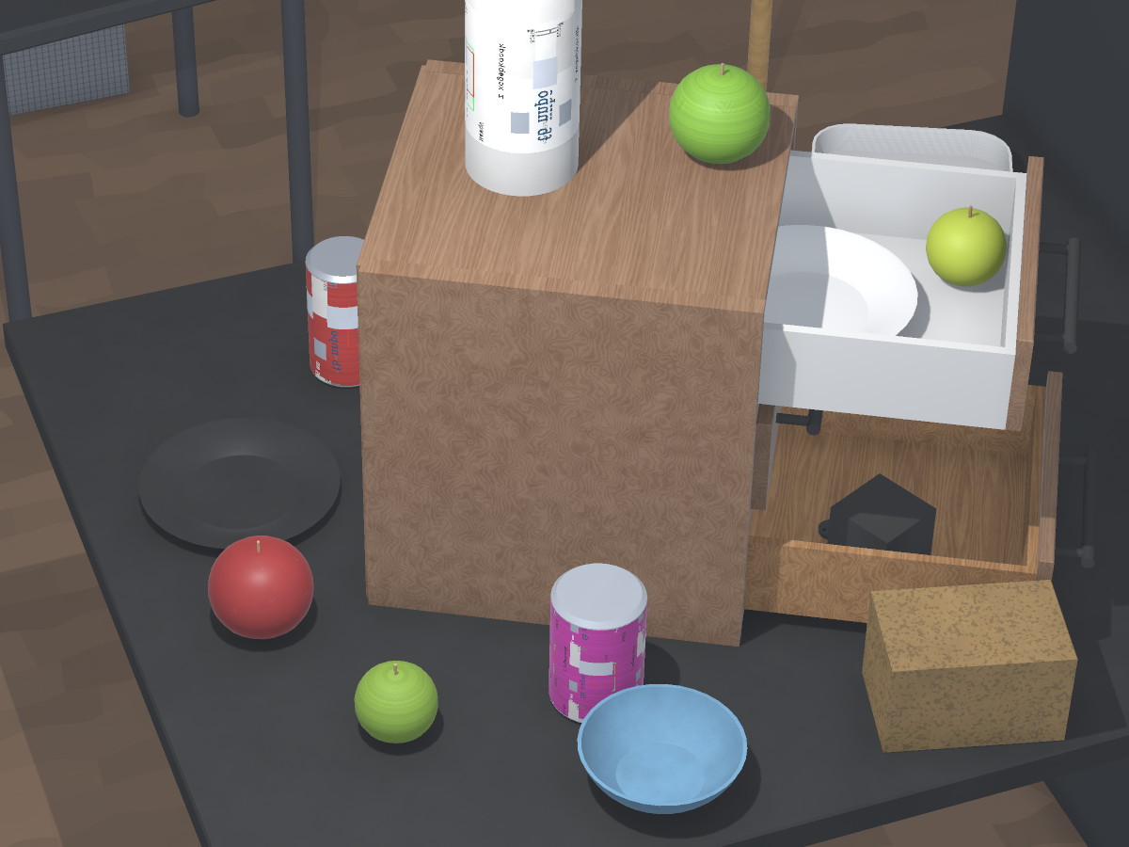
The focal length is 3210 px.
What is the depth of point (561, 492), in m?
2.50
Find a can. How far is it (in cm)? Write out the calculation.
Pixel: (333, 311)
Endpoints: (330, 384), (335, 237)
Apparent size = sqrt((335 - 330)^2 + (384 - 237)^2) = 147 px
Physical size: about 13.1 cm
Distance = focal length * physical size / apparent size = 3210 * 13.1 / 147 = 286.1 cm
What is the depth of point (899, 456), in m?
2.73
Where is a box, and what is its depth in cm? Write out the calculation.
Pixel: (968, 665)
Endpoints: (863, 672), (1076, 658)
Apparent size = sqrt((1076 - 863)^2 + (672 - 658)^2) = 213 px
Physical size: about 17.3 cm
Distance = focal length * physical size / apparent size = 3210 * 17.3 / 213 = 260.7 cm
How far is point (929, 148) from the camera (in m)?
3.09
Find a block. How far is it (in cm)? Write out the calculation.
Pixel: (882, 519)
Endpoints: (831, 506), (934, 517)
Apparent size = sqrt((934 - 831)^2 + (517 - 506)^2) = 104 px
Physical size: about 8.3 cm
Distance = focal length * physical size / apparent size = 3210 * 8.3 / 104 = 256.2 cm
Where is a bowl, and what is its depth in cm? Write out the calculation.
Pixel: (661, 747)
Endpoints: (578, 749), (746, 749)
Apparent size = 746 - 578 = 168 px
Physical size: about 12.8 cm
Distance = focal length * physical size / apparent size = 3210 * 12.8 / 168 = 244.6 cm
